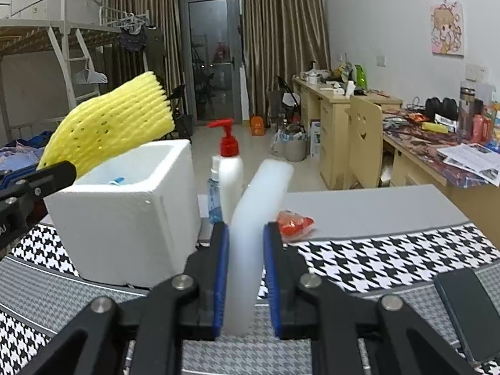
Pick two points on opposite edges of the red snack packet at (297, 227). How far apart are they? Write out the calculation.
Real size ≈ 4.6 cm
Endpoints: (293, 212), (300, 239)
Size in pixels = √((300 − 293)² + (239 − 212)²) = 28 px
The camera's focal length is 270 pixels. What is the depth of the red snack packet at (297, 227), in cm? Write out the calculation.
Distance from the camera = focal length × real size ÷ size in pixels = 270 × 4.6 ÷ 28 = 44.4 cm
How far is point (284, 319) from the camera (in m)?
0.066
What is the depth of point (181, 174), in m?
0.361
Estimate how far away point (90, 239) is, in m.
0.292
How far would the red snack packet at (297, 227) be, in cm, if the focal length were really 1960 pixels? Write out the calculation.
Distance from the camera = focal length × real size ÷ size in pixels = 1960 × 4.6 ÷ 28 = 322.0 cm
